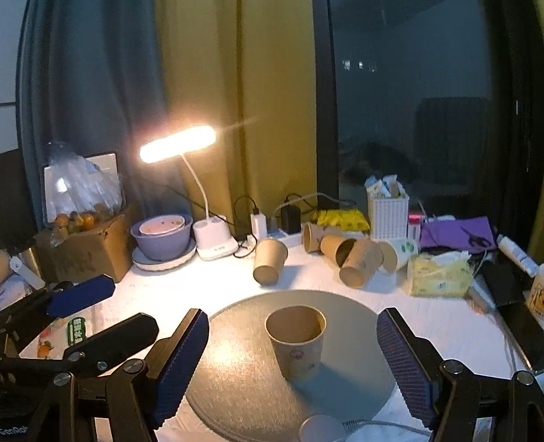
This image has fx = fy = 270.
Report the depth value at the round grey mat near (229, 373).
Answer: Maybe 330 mm.
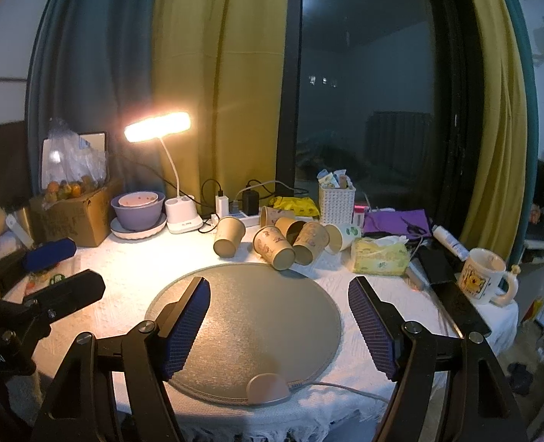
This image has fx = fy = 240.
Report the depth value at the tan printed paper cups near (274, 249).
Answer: Maybe 463 mm.
